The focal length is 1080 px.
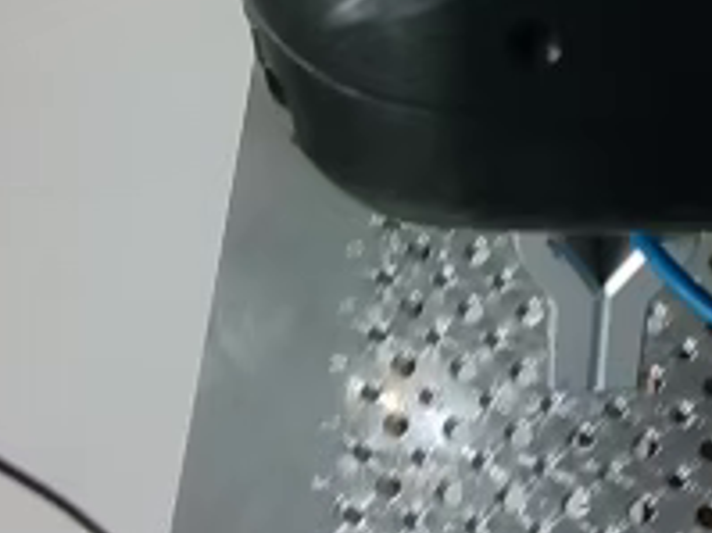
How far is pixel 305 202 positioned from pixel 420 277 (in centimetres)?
5.1

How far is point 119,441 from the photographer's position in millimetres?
392

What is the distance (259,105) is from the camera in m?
0.404

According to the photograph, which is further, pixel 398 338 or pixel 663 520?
pixel 398 338

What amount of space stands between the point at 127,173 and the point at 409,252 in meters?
0.119

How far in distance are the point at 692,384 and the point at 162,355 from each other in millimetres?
185

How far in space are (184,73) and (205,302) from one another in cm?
9.1

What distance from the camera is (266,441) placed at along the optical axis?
0.366m

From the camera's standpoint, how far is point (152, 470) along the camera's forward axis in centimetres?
38.4

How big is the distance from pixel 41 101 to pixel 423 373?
196 mm

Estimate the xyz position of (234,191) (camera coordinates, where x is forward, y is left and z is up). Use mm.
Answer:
(397, 42, 26)

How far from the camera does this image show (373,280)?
0.369m

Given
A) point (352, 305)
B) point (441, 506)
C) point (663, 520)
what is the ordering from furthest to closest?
1. point (352, 305)
2. point (441, 506)
3. point (663, 520)

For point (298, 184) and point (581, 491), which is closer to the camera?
point (581, 491)

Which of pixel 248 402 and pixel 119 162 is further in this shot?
pixel 119 162

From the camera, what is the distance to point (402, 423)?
0.354 m

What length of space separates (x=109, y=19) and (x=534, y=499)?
0.830 feet

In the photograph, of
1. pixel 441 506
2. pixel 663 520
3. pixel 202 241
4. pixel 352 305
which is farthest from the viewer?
pixel 202 241

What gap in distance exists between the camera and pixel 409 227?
0.370 m

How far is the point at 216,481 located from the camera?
14.48 inches

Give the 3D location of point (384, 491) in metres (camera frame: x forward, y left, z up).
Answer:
(0.348, -0.009, -0.072)

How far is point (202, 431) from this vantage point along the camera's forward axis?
37.5cm

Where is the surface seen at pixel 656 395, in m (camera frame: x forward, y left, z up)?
(0.324, -0.092, -0.040)
